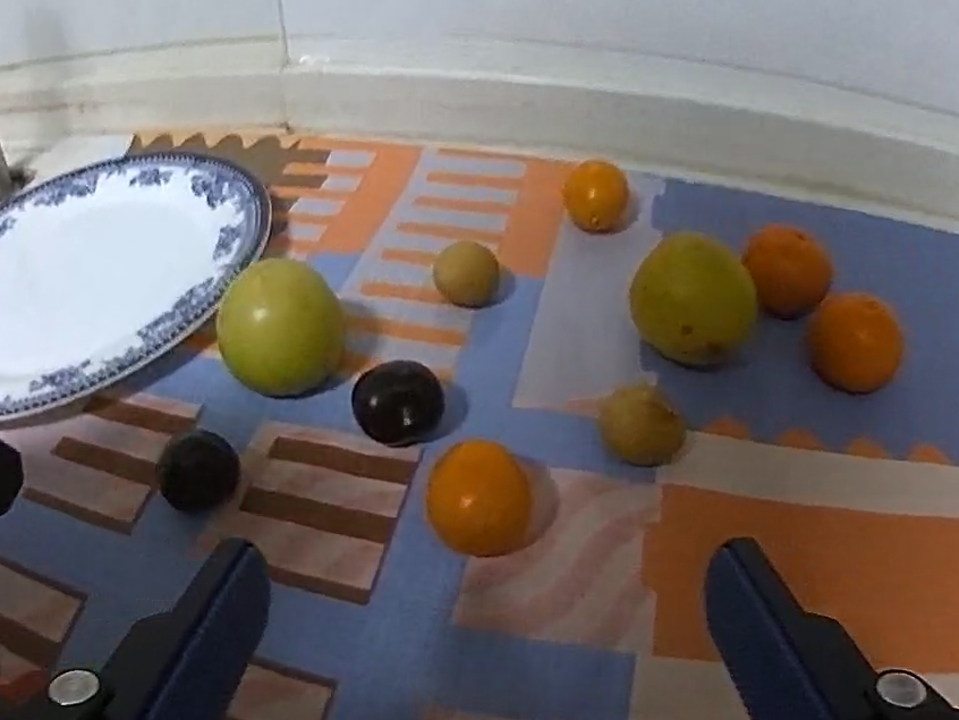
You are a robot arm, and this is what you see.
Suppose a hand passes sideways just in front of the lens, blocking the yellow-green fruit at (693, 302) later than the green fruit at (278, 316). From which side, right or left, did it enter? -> left
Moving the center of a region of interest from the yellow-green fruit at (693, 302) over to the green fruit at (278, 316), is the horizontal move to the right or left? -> left
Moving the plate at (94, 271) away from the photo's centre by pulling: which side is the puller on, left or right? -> left
